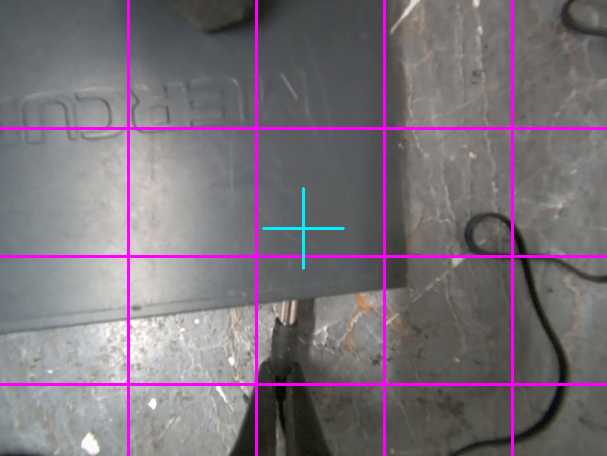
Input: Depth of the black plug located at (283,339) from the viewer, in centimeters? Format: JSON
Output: {"estimate_cm": 8.6}
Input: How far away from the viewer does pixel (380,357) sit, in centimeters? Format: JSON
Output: {"estimate_cm": 10.1}
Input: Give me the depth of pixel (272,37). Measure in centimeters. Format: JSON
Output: {"estimate_cm": 7.6}
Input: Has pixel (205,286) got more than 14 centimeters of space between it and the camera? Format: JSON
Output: {"estimate": false}
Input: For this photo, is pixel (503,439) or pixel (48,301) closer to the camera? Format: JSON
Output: {"estimate": "pixel (48,301)"}
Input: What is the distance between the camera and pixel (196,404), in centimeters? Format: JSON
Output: {"estimate_cm": 9.4}
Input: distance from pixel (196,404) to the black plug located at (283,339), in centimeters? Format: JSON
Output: {"estimate_cm": 4.5}
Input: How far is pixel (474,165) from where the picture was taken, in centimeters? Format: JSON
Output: {"estimate_cm": 10.3}
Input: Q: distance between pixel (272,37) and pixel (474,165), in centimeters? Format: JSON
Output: {"estimate_cm": 8.5}
